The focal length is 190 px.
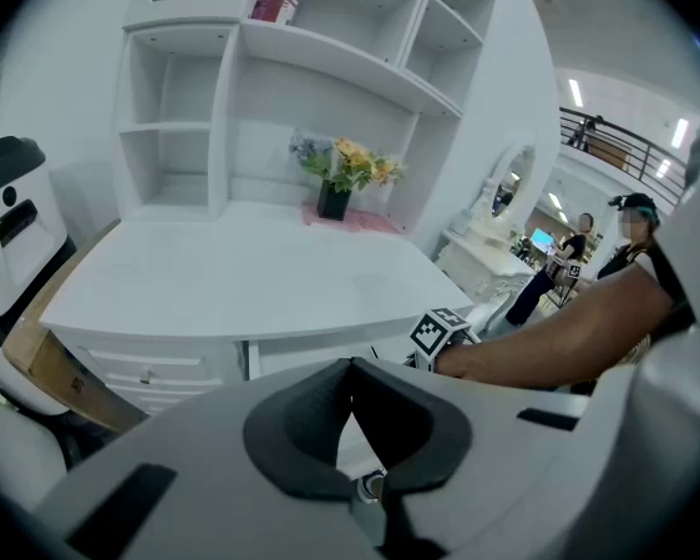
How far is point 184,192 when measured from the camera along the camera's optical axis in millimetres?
513

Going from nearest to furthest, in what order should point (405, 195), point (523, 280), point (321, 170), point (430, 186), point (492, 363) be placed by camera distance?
1. point (492, 363)
2. point (321, 170)
3. point (430, 186)
4. point (405, 195)
5. point (523, 280)

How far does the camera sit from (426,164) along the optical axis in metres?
0.636

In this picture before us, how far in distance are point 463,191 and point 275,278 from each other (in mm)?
1218

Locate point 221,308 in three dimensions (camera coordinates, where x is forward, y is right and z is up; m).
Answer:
(0.266, -0.206, -0.048)

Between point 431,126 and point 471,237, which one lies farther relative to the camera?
point 471,237

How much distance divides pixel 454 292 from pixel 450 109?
60.7 centimetres

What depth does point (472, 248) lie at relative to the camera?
102.5 centimetres

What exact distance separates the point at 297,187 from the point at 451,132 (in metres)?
0.617

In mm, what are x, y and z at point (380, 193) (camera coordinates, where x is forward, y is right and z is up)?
(838, 146, 410)

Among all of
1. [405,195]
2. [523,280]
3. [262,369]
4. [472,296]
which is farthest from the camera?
[523,280]

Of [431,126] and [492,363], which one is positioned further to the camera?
[431,126]

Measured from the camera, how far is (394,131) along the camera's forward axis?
65.5 cm

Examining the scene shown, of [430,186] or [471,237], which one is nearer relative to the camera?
[430,186]

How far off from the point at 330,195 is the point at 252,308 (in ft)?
1.500

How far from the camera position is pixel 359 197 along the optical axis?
2.668 ft

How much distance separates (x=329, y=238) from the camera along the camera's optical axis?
0.562 m

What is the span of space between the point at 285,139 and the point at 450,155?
598mm

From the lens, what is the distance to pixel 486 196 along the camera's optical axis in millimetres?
1045

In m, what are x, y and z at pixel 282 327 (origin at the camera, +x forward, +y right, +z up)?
(0.279, -0.105, -0.074)

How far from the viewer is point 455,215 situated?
1.117m

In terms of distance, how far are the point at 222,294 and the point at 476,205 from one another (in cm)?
146.3

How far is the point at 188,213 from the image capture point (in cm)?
43.9
